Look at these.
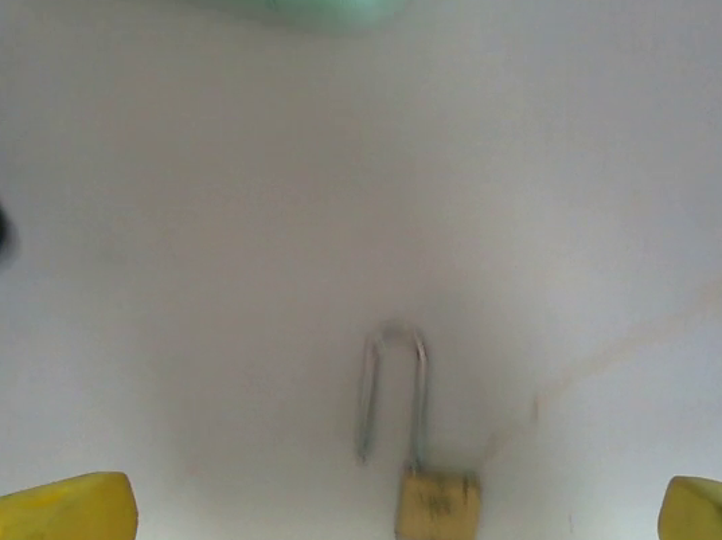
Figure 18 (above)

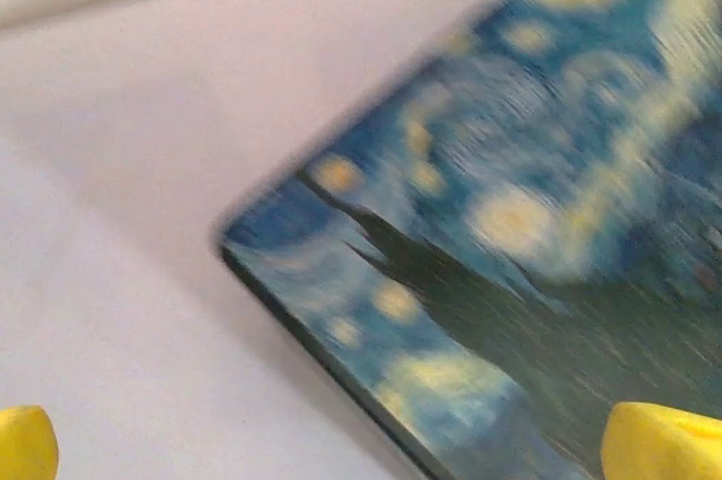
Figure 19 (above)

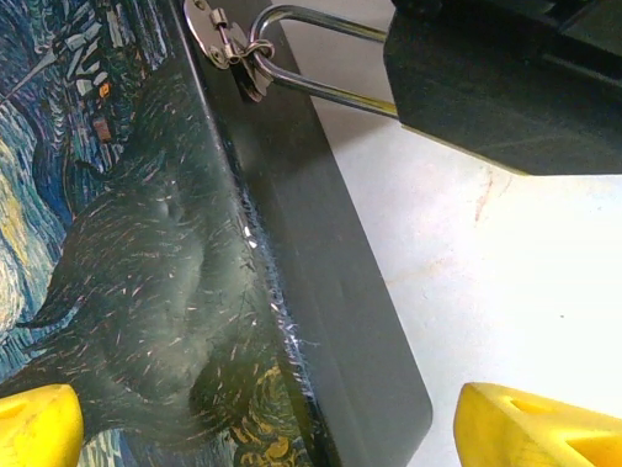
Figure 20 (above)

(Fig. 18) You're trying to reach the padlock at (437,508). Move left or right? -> right
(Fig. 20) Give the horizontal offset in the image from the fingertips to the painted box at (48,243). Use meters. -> 0.07 to the left
